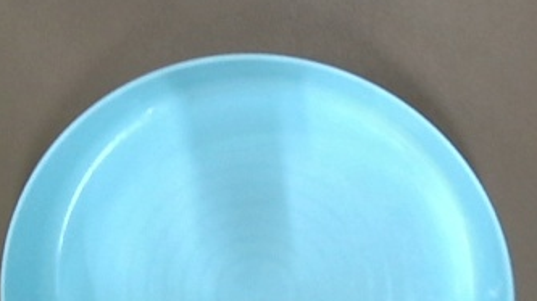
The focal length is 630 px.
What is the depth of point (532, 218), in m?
0.238
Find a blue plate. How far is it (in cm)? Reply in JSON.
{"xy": [239, 182], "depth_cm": 23.4}
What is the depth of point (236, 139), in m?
0.232
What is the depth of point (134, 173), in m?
0.233
